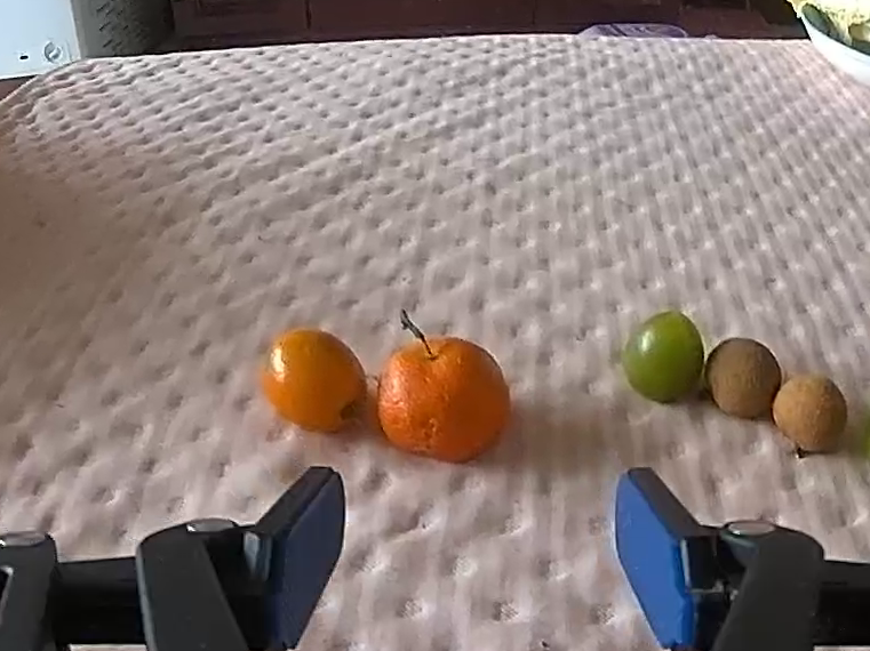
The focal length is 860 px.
Judged by actual dimensions rather than image size, the smaller of the tangerine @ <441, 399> and the green fruit @ <664, 358> is the green fruit.
direction to move the green fruit @ <664, 358> to reach the smaller orange @ <314, 383>, left or right: left
In this photo, the way the tangerine must go, left or right, to reach the green fruit @ <664, 358> is right.
